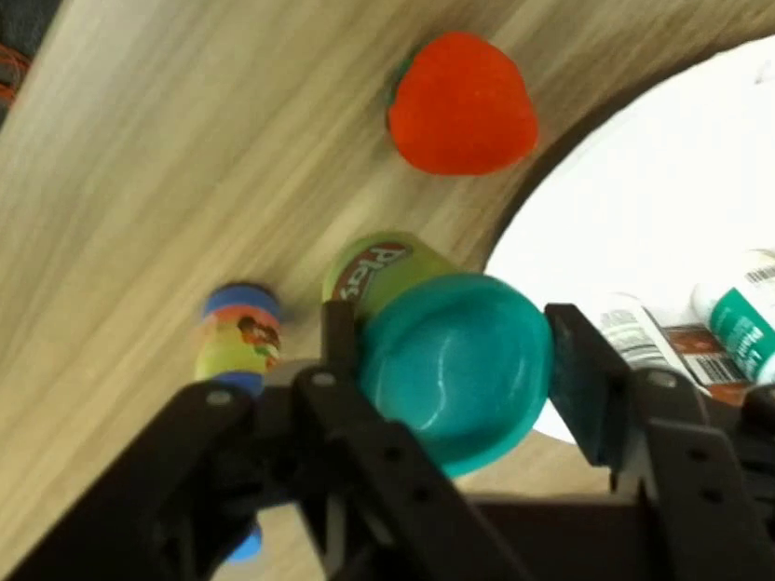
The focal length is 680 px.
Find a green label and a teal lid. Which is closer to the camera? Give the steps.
Green label: at (748, 337), depth ≈ 27.5 cm
Teal lid: at (455, 370), depth ≈ 15.8 cm
Compare the depths: 15.8 < 27.5
Closer to the camera: teal lid
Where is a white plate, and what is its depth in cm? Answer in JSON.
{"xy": [673, 193], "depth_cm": 27.5}
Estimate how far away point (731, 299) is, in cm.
28.7
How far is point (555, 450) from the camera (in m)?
0.373
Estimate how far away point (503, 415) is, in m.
0.162
